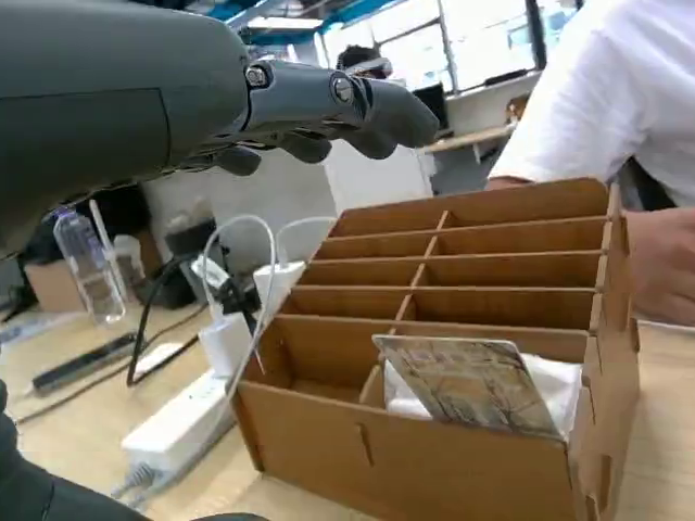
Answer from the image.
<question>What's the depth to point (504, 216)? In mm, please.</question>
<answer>Around 319 millimetres</answer>
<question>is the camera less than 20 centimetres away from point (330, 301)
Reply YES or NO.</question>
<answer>NO</answer>
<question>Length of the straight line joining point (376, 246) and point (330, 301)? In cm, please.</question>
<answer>Around 5 centimetres</answer>
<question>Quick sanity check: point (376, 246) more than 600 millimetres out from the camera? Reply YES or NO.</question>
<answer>NO</answer>
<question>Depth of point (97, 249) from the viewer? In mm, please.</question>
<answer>Around 803 millimetres</answer>
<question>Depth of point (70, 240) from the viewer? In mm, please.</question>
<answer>Around 794 millimetres</answer>
